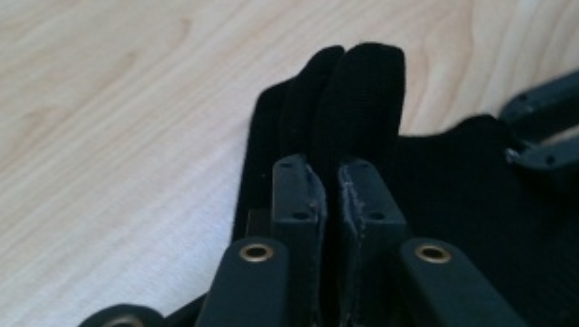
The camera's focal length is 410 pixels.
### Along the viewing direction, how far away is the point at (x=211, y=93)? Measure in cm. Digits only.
18.1

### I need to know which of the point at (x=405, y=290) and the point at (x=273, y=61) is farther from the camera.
point at (x=273, y=61)

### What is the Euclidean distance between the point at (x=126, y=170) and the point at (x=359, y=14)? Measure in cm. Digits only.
14.0

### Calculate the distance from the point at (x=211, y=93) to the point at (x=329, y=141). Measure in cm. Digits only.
9.2

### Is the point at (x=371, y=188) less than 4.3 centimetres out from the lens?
no

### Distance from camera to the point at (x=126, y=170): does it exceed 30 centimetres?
no

